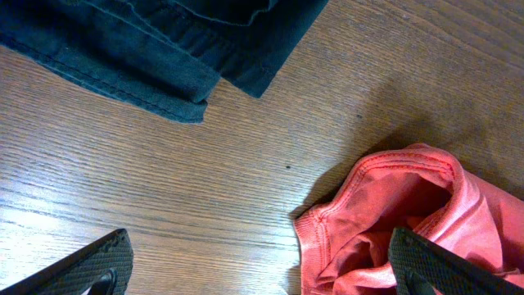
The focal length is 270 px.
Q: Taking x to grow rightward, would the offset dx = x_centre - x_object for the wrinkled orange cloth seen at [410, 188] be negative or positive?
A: negative
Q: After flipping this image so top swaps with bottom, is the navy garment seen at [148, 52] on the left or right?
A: left
